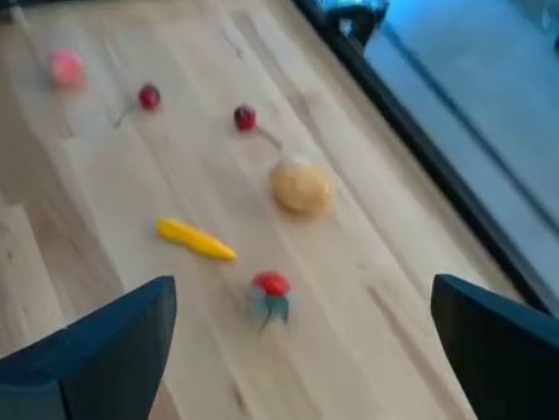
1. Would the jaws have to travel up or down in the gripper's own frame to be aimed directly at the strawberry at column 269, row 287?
It's down in the gripper's frame.
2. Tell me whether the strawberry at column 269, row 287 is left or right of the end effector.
Should be left.
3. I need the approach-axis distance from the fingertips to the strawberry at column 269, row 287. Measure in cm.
Around 17.1 centimeters to go.
